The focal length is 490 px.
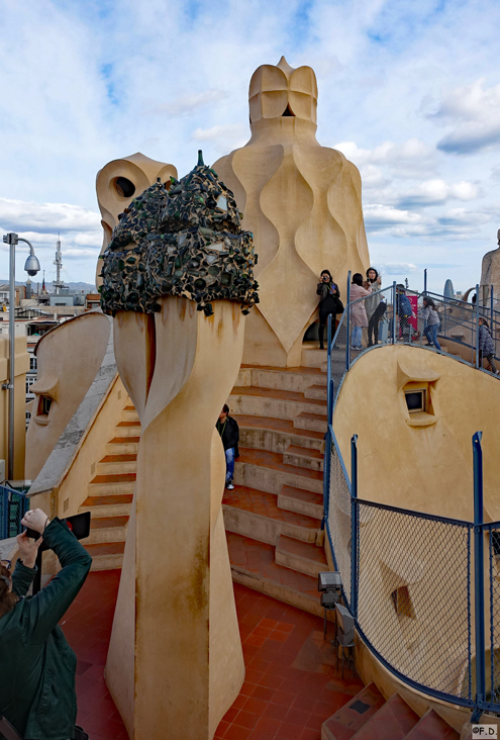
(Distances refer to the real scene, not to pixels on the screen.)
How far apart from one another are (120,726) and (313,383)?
20.4 feet

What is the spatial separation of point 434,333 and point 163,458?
26.1ft

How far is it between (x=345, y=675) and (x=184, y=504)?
2375 mm

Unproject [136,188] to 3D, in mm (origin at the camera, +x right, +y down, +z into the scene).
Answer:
(-2915, -4672, 12597)

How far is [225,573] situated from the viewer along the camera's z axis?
420 cm

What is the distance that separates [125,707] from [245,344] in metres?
7.81

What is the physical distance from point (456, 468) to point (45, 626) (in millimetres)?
8259

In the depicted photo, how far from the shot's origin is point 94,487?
23.8ft

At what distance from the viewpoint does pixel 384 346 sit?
8.24 m

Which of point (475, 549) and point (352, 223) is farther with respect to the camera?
point (352, 223)

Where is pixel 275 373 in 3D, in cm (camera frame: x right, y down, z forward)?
(50, 7, 969)

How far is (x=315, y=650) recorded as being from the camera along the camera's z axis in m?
4.90

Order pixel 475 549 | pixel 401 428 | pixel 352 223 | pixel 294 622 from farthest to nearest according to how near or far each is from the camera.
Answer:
pixel 352 223, pixel 401 428, pixel 294 622, pixel 475 549

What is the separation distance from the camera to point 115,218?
501 inches

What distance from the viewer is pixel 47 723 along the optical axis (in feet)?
7.03

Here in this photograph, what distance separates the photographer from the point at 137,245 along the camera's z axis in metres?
3.96

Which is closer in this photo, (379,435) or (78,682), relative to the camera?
(78,682)

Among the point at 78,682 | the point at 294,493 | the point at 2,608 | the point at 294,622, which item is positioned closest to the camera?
the point at 2,608

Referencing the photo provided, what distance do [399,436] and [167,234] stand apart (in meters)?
5.78

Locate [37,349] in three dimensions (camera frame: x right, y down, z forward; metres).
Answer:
(-4.66, -0.46, 10.74)

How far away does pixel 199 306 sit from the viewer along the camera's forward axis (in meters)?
3.61

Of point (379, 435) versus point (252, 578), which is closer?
point (252, 578)

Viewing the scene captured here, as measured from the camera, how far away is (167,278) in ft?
12.0
